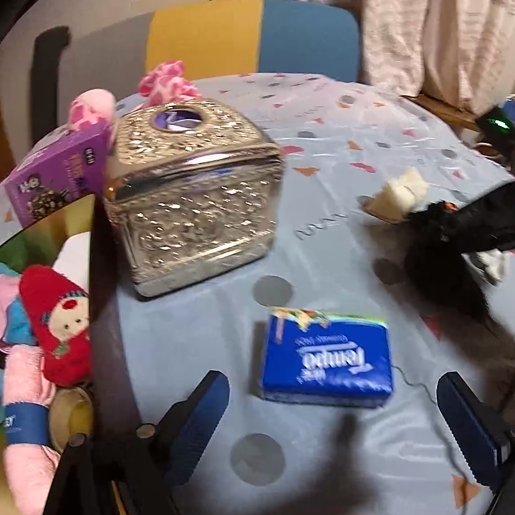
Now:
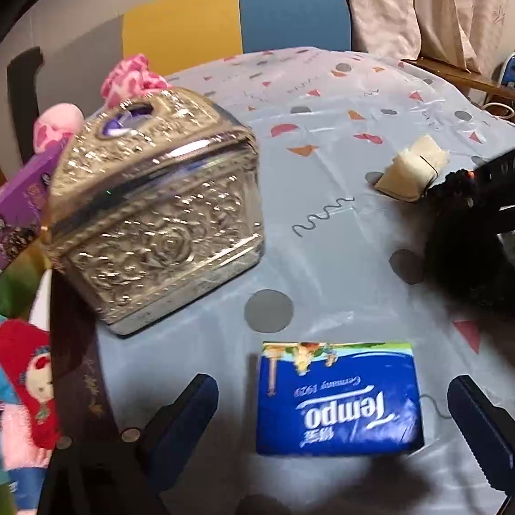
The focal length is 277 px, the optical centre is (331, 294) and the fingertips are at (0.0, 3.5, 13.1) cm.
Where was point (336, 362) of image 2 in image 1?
[329, 326]
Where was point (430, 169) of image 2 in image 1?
[413, 198]
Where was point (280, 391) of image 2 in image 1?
[285, 340]
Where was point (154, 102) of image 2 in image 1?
[198, 109]
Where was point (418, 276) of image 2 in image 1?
[396, 279]
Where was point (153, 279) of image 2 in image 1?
[187, 250]
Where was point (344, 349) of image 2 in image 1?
[335, 317]
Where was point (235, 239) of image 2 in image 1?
[255, 231]
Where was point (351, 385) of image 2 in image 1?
[339, 340]
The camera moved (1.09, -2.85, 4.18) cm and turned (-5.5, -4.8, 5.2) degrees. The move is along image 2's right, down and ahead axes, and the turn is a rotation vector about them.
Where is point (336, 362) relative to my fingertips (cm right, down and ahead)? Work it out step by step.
Match in image 1: (329, 326)
Lens distortion: small
With the camera's turn undone = (329, 326) rotated by (5.5, 4.8, -5.2) degrees = (354, 298)
Disparity in y = 298 - 362 = -64 px
Pixels from centre = 298 - 294 = 4 px
Depth = (focal length * move down - pixels from centre * move ahead) / disparity = (277 * (-2.85) - 4 * 4.18) / (-64) = (-789.45 - 16.72) / (-64) = -806.17 / (-64) = 12.6 cm
Right of the camera = (x - centre x) * depth / focal length = (336 - 331) * 12.6 / 277 = 0.2 cm
Down from the camera = (y - centre y) * depth / focal length = (362 - 294) * 12.6 / 277 = 3.1 cm
From the fingertips = (right, down, depth) - fingertips = (0.2, 3.1, 12.6) - (0.0, 3.5, 13.1) = (0.2, -0.4, -0.5) cm
Between the fingers? yes
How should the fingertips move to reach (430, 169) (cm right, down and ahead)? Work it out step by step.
Match in image 1: (413, 198)
Lens distortion: too large to triangulate
Estimated depth: about 25.1 cm
Right of the camera: about 10.1 cm
Down from the camera: about -13.0 cm
From the fingertips = (right, down, depth) - fingertips = (10.1, -13.0, 25.1) - (0.0, 3.5, 13.1) = (10.1, -16.5, 12.0) cm
Between the fingers? no
